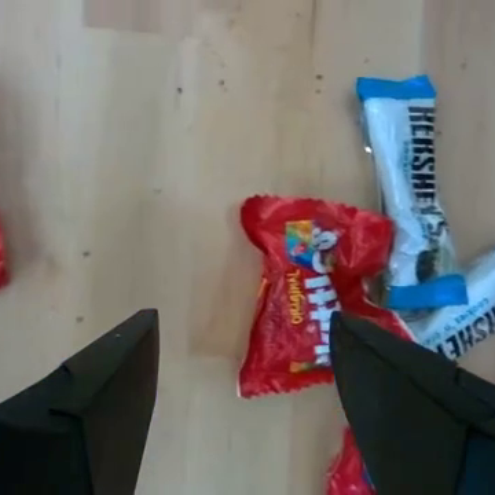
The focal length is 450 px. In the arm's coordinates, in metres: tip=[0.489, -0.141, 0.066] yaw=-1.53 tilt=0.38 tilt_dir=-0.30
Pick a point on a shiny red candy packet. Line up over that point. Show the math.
Shiny red candy packet: at (322, 239)
Going straight down, the gripper lands at: (211, 301)
Gap right in the image: about 0.036 m
Gap up in the image: about 0.024 m
Image right, in the arm's axes = (cos(yaw), sin(yaw)) = (cos(-1.53), sin(-1.53)) = (0.041, -0.999)
Image up, in the arm's axes = (-sin(yaw), cos(yaw)) = (0.999, 0.041)
Move = gap right * image right + gap up * image up = 0.036 * (0.041, -0.999) + 0.024 * (0.999, 0.041) = (0.025, -0.035) m
Goal = tip + move = (0.489, -0.141) + (0.025, -0.035) = (0.514, -0.176) m
Distance to move = sqrt(0.025^2 + (-0.035)^2) = 0.043 m
Lined up before the move (within 0.02 m)? 0.043 >= 0.02, so no
